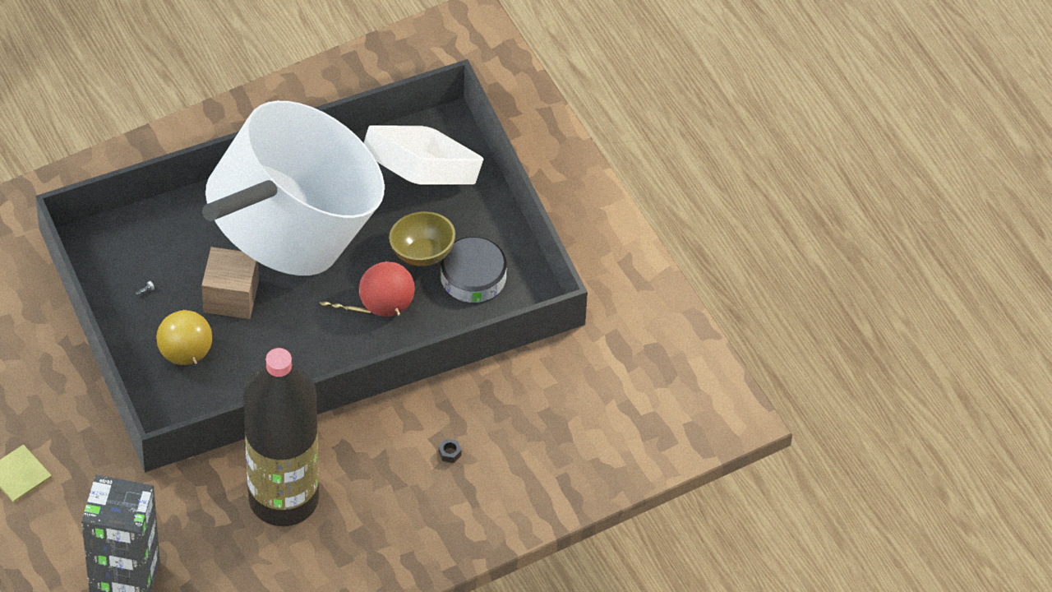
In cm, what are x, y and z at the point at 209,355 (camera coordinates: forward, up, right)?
(545.2, -7.6, -40.2)

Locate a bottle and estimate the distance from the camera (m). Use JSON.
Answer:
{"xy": [281, 441], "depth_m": 5.154}

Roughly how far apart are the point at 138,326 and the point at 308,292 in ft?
0.732

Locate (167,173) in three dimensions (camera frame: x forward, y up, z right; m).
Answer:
(5.562, 0.158, -0.466)

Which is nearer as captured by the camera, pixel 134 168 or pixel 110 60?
pixel 134 168

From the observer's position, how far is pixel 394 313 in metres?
5.468

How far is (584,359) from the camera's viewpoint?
546.8cm

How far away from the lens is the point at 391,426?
17.727 feet

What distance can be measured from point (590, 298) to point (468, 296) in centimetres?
16.0

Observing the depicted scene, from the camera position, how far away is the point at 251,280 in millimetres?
5445

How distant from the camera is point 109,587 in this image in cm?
521.9

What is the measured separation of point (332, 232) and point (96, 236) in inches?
13.48

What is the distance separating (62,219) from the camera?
5549 mm

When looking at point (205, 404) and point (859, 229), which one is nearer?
point (205, 404)

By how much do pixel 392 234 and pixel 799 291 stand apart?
1.000m

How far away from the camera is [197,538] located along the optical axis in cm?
530.2

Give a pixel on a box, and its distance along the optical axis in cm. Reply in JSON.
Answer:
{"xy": [121, 536], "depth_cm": 511.1}

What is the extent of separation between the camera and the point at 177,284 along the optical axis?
5512mm
